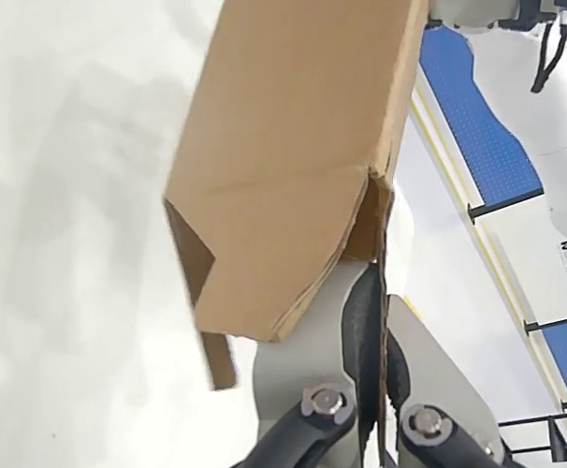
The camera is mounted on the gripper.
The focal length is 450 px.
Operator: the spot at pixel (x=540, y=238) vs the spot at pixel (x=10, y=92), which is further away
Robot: spot at pixel (x=540, y=238)
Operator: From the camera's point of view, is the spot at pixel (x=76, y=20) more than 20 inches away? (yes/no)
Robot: No
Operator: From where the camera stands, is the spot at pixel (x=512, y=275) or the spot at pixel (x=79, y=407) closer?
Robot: spot at pixel (x=79, y=407)
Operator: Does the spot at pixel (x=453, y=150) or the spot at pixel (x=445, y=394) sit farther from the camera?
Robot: spot at pixel (x=453, y=150)
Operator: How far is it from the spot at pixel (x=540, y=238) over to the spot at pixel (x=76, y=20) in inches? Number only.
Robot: 151.9
